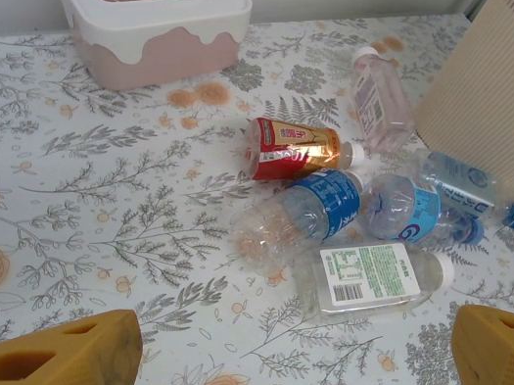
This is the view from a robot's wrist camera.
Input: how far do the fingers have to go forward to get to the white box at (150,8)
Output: Approximately 36.7 cm
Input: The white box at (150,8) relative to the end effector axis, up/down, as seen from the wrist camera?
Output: Up 6.6 cm
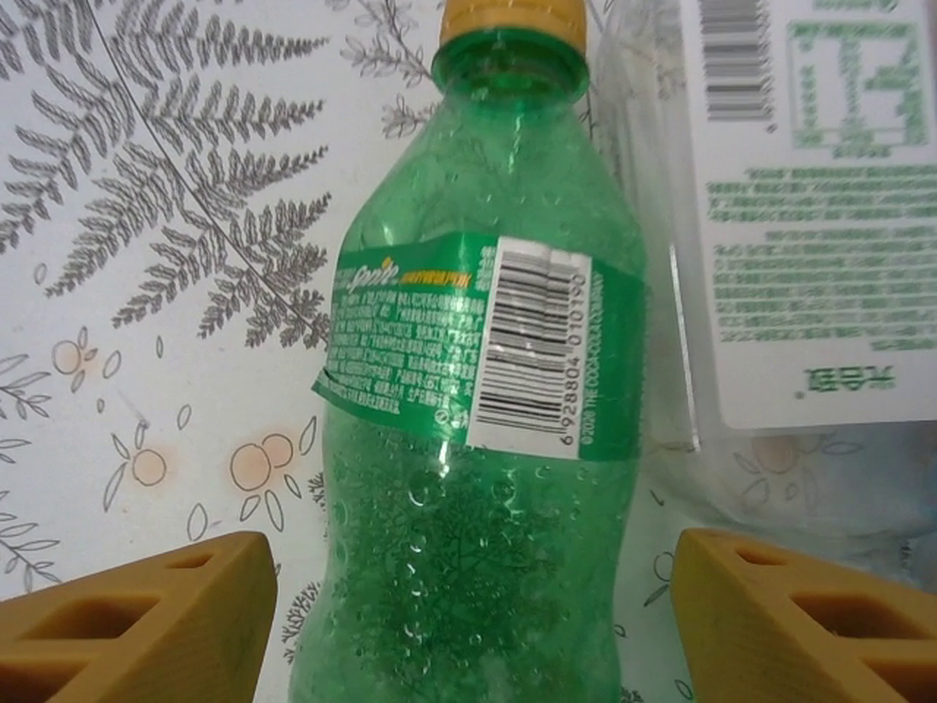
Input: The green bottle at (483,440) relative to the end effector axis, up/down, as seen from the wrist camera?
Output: Up 2.4 cm
